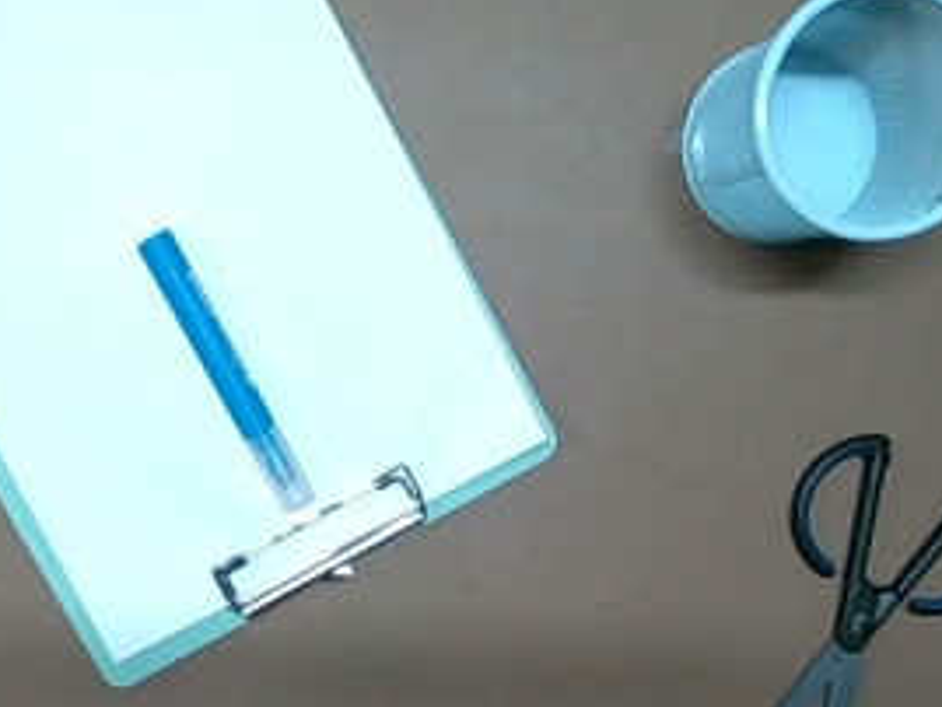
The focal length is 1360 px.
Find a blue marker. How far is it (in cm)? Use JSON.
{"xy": [159, 250], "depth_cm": 56.1}
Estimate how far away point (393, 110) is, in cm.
56.2
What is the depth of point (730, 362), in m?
0.575
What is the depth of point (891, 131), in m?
0.538
